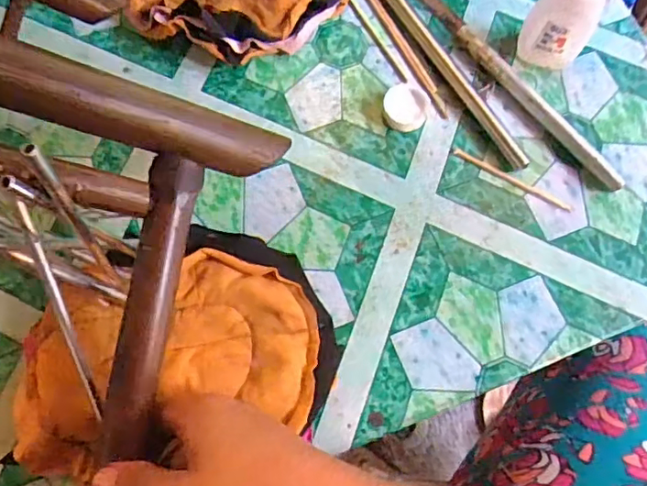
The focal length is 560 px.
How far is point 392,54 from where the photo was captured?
41.2 centimetres

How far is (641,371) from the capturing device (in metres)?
0.46

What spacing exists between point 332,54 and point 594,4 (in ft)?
0.58

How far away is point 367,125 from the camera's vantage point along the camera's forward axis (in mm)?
395

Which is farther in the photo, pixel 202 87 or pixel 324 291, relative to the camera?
pixel 202 87

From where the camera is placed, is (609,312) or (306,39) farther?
(306,39)

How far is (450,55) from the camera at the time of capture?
0.41 meters

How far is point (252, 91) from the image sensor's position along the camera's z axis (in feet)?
1.31

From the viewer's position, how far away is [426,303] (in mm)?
357

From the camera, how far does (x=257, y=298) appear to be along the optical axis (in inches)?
13.38

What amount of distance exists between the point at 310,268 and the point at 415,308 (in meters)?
0.07

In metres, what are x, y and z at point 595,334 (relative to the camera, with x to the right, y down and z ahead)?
(0.171, 0.057, 0.352)

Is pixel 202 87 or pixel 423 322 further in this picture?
pixel 202 87

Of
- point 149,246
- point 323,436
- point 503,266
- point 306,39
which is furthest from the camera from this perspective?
point 306,39

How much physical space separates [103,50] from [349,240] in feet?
0.74

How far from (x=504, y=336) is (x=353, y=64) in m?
0.22

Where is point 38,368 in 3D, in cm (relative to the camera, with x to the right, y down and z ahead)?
(-16.7, 7.3, 32.7)

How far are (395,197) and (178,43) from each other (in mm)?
195

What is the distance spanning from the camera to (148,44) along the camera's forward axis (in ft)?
1.35

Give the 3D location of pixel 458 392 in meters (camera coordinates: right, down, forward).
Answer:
(0.082, 0.090, 0.339)

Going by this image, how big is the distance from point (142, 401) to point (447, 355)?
18.1 centimetres

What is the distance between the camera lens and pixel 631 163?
1.290 feet

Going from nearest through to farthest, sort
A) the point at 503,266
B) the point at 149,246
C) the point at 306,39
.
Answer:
the point at 149,246 → the point at 503,266 → the point at 306,39
